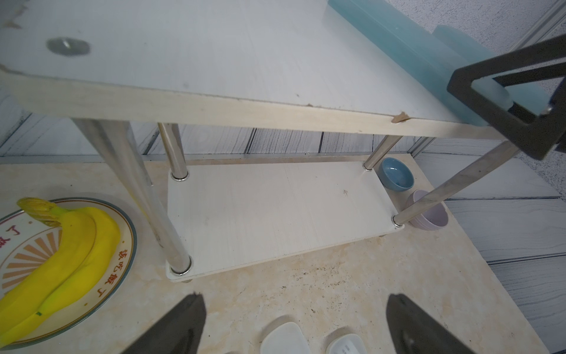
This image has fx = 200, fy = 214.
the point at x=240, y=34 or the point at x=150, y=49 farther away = The point at x=240, y=34.
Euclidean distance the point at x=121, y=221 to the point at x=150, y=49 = 353mm.
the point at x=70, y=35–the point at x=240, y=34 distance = 79mm.
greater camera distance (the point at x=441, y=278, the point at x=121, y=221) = The point at x=441, y=278.
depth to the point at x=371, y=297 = 424mm.
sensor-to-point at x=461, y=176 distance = 336mm.
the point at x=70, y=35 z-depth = 79mm.
